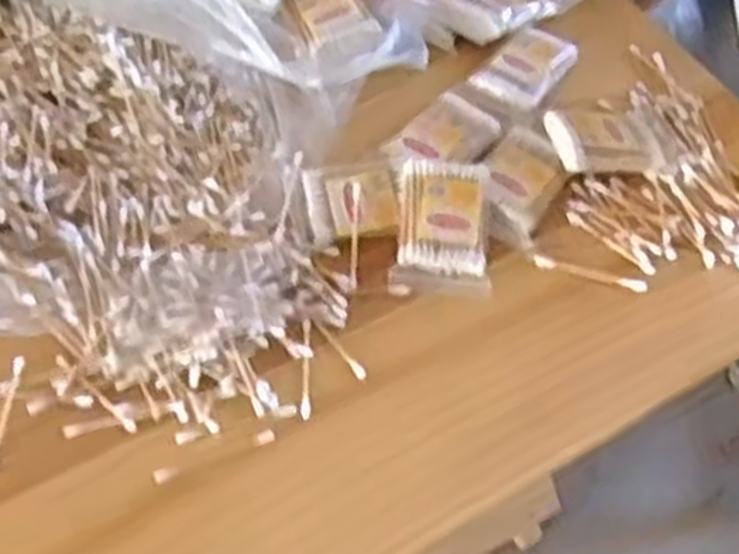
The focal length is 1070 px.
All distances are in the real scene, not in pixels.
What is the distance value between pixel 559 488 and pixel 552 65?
52.2 cm

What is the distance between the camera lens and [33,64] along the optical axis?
2.542 ft

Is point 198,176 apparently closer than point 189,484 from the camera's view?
No

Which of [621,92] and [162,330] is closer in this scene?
[162,330]

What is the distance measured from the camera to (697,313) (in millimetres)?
685

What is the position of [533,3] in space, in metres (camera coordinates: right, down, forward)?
(0.126, -0.208, 0.816)

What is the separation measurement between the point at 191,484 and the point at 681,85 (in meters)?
0.471

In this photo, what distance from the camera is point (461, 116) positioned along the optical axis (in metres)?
0.775

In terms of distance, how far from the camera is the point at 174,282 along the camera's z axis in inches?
27.02

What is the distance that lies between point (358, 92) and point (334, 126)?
46mm

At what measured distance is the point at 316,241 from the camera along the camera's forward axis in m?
0.717

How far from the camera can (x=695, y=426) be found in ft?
3.764

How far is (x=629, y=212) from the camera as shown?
28.93 inches

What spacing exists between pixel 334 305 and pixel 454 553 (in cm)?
49.8

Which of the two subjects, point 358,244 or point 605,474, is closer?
point 358,244

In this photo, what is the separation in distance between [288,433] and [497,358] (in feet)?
0.449

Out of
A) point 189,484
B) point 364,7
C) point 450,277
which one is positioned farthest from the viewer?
point 364,7

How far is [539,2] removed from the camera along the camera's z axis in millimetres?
816

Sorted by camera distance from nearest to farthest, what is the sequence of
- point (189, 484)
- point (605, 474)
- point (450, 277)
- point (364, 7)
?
point (189, 484), point (450, 277), point (364, 7), point (605, 474)

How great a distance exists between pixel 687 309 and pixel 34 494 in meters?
0.418

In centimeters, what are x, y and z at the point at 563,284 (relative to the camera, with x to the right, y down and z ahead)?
(12.9, 0.5, 70.2)

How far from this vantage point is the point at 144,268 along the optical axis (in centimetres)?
69.3

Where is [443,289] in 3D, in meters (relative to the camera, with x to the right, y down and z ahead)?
(0.049, 0.008, 0.696)
